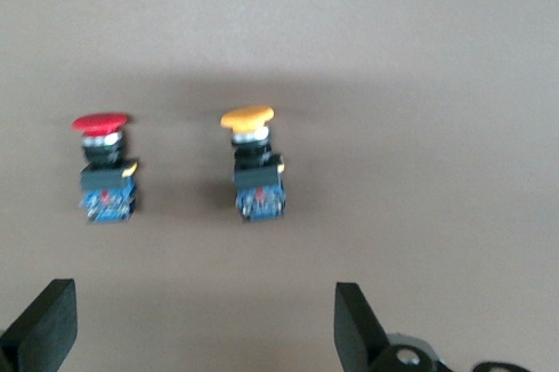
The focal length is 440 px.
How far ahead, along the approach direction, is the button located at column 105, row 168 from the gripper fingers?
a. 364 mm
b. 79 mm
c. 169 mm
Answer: c. 169 mm
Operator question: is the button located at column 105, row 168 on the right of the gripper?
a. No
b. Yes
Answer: a. No
